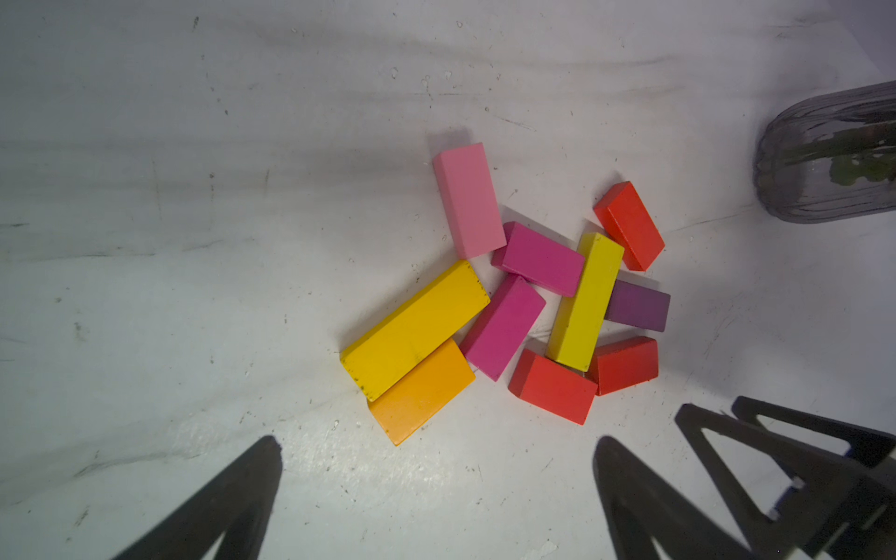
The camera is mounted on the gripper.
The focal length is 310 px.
Operator: I'm wondering whether the yellow block @ (396, 345) is less wide than 2 cm. (yes/no)
Robot: no
Operator: The length of the yellow block @ (396, 345) is what (cm)?
Robot: 8.7
Operator: Measured side to side, is the shorter orange block @ (402, 409) larger than 4.1 cm? (yes/no)
Robot: no
Operator: To pick up the magenta block @ (499, 331), how wide is it across (cm)?
Robot: 3.2
Operator: How much length does the magenta block @ (499, 331) have (cm)?
Robot: 5.9
Operator: I need the actual distance from the shorter orange block @ (402, 409) to the yellow block @ (396, 345), not the on-screen one. Report lengths in cm.
Robot: 3.5
